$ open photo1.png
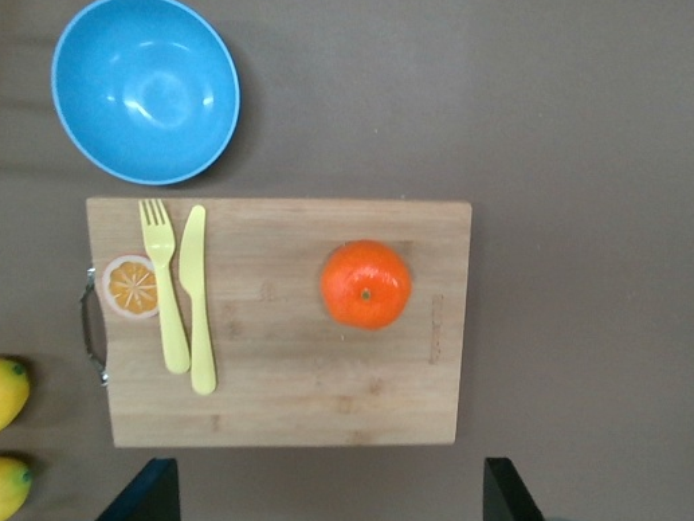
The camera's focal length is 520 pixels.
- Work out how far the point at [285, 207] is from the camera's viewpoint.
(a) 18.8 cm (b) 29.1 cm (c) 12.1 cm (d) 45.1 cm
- d
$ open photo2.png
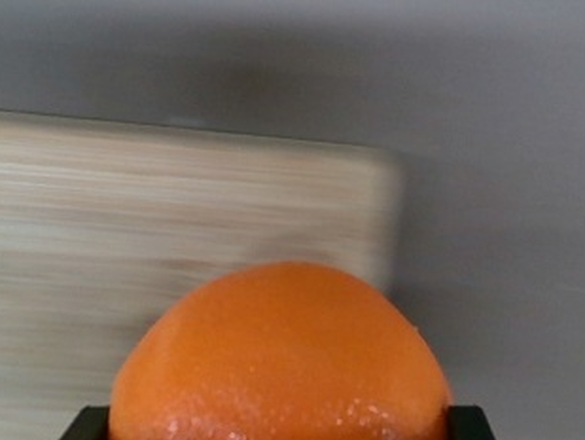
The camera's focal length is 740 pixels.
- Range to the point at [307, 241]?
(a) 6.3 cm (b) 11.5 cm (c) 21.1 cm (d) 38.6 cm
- c
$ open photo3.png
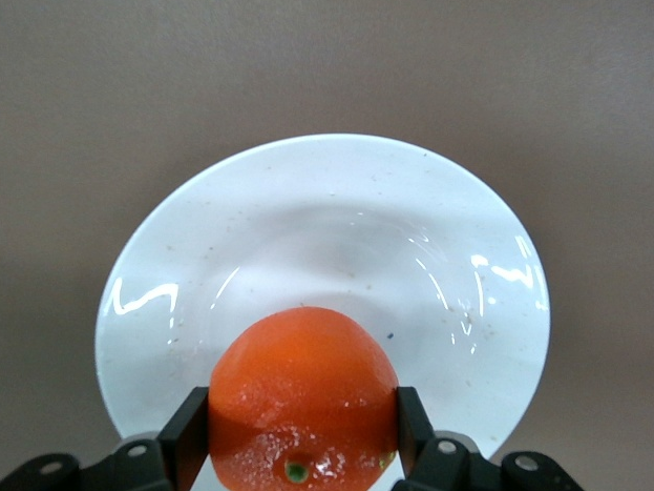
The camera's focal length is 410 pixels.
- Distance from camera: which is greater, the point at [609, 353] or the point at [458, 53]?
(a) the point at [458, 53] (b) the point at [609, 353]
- b
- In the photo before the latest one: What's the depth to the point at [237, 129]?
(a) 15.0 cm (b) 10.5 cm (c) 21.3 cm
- c
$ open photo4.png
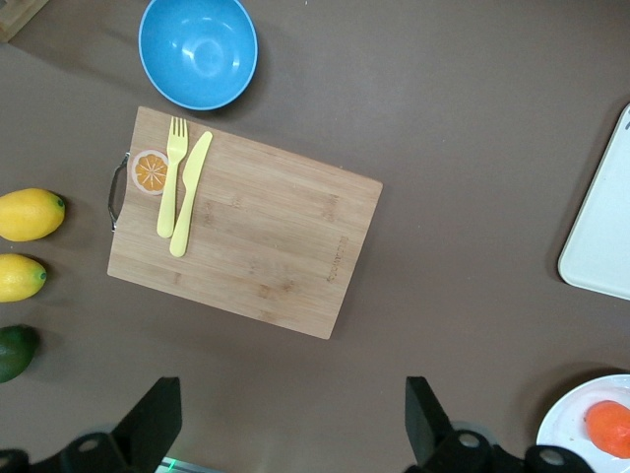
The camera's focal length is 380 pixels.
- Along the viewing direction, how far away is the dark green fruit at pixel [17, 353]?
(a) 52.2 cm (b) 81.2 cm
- a
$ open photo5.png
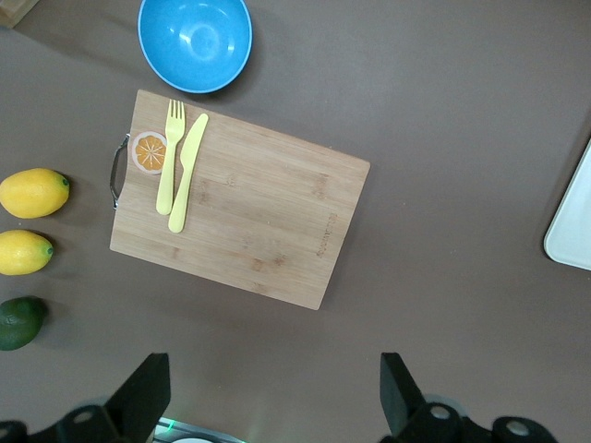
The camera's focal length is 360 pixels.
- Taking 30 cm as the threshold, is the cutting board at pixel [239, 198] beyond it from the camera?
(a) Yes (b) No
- a
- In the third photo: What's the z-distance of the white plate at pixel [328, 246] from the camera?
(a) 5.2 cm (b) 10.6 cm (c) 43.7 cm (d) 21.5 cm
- d
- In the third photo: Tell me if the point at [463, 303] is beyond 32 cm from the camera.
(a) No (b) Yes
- a
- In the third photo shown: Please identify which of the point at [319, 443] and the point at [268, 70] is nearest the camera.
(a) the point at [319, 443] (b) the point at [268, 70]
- a
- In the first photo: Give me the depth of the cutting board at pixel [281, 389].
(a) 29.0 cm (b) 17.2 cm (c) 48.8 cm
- c
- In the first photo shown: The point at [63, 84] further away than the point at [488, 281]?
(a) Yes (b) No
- b
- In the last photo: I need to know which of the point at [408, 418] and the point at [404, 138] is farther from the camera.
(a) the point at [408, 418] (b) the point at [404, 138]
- b
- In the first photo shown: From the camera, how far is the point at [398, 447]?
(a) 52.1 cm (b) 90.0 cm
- a
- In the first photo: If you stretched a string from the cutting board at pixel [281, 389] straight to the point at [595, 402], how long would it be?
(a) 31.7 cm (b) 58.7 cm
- a
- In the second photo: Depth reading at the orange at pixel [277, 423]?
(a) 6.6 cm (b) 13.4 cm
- b
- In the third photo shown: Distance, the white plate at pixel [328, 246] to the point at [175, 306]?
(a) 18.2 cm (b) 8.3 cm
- b
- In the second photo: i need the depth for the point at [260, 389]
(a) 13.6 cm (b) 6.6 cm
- a
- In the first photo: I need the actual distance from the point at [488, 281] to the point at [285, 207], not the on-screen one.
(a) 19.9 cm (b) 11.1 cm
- a
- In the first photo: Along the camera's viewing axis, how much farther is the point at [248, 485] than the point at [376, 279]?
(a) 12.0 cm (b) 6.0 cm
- a
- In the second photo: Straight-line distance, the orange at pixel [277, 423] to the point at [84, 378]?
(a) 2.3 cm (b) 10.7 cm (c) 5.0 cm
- b
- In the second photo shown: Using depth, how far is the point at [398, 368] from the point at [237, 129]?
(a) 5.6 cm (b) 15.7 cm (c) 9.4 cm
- c
